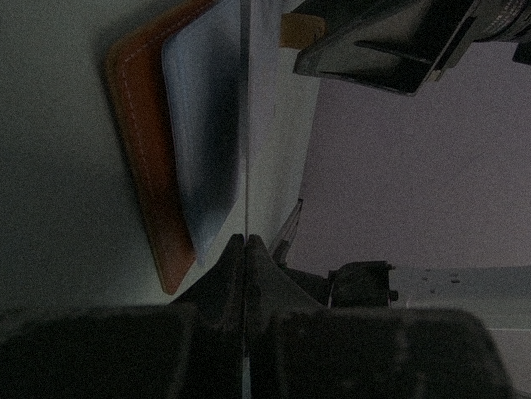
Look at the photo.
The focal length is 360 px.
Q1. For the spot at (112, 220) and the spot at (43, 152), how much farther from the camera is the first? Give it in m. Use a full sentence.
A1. The additional distance from the camera to the spot at (112, 220), beyond the spot at (43, 152), is 0.03m.

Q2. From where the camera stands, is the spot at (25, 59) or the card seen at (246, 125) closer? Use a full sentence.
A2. From the camera's viewpoint, the closer of the spot at (25, 59) and the card seen at (246, 125) is the spot at (25, 59).

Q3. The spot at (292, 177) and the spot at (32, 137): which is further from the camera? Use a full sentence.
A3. Between the spot at (292, 177) and the spot at (32, 137), the object deeper in the scene is the spot at (292, 177).

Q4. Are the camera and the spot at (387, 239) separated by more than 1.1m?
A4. No

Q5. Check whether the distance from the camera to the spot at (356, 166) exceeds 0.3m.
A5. Yes

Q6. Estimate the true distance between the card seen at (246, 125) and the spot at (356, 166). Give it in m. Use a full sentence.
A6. The actual distance between the card seen at (246, 125) and the spot at (356, 166) is close to 0.56m.

